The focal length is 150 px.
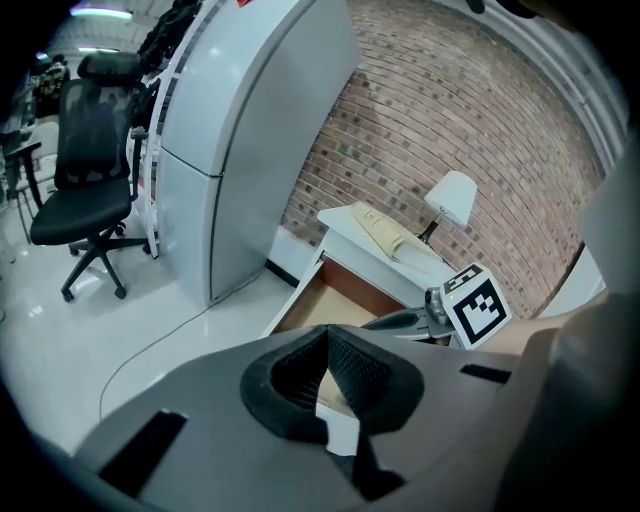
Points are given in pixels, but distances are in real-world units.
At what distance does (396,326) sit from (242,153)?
23.96 inches

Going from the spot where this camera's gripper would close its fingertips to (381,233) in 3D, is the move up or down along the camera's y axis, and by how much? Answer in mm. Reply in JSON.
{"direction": "up", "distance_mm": 95}

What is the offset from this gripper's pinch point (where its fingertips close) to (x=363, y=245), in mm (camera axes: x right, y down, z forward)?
(69, -71, 172)

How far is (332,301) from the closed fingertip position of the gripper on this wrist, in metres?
0.364

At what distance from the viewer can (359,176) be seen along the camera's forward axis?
2.529 feet

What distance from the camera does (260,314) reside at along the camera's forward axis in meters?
0.834

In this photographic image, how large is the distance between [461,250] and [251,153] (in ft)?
3.751

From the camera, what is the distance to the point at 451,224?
68.7cm

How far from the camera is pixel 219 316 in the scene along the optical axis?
69.3cm

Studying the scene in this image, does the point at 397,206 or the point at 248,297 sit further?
the point at 248,297

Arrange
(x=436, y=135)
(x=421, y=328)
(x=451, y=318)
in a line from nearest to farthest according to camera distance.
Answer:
(x=451, y=318), (x=421, y=328), (x=436, y=135)

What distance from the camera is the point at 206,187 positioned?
367mm

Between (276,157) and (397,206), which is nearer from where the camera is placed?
(276,157)

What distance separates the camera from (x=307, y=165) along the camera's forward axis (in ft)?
2.748

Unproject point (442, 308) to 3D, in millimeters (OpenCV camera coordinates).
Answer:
(143, 65, 148)

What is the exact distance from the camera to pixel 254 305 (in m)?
0.858

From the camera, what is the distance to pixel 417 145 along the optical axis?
610 millimetres

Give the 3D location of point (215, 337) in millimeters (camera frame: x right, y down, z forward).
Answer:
(-538, 415, 605)

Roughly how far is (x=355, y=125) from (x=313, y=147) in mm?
272

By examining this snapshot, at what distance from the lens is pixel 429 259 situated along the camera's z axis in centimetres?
28.7

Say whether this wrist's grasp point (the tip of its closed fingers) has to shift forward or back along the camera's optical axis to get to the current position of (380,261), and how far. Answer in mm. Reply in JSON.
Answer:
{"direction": "forward", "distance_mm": 223}

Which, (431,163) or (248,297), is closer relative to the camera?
(431,163)

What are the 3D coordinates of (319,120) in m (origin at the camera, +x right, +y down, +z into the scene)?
(-0.019, -0.680, 0.617)

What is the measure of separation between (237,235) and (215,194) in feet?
0.846

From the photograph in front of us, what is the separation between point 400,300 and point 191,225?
73.9 cm

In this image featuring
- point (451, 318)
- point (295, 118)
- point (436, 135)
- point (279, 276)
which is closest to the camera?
point (451, 318)

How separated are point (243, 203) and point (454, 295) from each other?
0.687 metres
